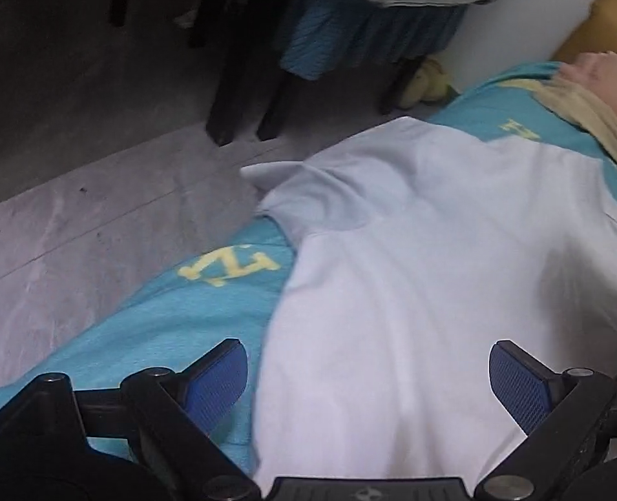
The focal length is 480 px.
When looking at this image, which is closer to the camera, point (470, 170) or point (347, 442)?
point (347, 442)

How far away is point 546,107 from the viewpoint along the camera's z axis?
1.847 feet

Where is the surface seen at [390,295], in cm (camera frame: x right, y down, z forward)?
(4.8, 2.6, 27.9)

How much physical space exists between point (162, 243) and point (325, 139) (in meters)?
0.425

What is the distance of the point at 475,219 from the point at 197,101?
0.708 m

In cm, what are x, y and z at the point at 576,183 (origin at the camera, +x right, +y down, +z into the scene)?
(26.7, -6.7, 42.6)

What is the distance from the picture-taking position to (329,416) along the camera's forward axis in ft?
0.712

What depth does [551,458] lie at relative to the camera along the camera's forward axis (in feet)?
0.210

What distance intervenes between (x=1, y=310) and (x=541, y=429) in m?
0.674

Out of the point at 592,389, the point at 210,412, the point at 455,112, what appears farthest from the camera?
the point at 455,112

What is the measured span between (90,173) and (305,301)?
0.611 meters

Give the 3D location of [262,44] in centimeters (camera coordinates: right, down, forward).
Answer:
(-7.9, -32.4, 71.3)

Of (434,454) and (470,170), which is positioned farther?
(470,170)

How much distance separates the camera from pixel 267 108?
0.866 metres

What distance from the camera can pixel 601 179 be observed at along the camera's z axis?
1.458ft

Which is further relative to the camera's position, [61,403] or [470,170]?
[470,170]

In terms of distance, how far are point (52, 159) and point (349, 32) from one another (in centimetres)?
53.5

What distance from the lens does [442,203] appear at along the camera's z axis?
34.9 centimetres

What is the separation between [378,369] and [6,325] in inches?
21.41

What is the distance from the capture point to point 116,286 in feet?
2.135

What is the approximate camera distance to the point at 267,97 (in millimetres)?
911

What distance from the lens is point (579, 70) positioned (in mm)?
580

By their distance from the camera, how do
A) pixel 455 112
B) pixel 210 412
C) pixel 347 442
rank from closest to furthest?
1. pixel 210 412
2. pixel 347 442
3. pixel 455 112
